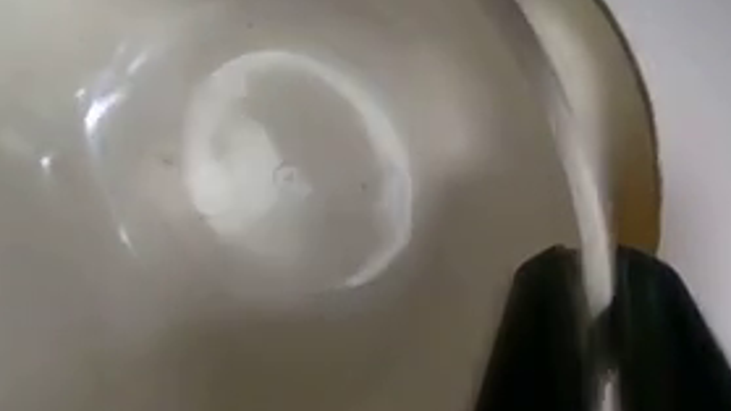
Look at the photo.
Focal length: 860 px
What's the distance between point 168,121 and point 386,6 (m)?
roughly 0.058 m

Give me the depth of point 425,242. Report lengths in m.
Looks like 0.181 m.

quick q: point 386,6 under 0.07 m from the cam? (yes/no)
no

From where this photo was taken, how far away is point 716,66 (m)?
Maybe 0.183 m.

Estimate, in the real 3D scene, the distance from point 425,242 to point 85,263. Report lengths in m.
My estimate is 0.073 m.

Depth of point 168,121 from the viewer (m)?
Estimated at 0.196 m.

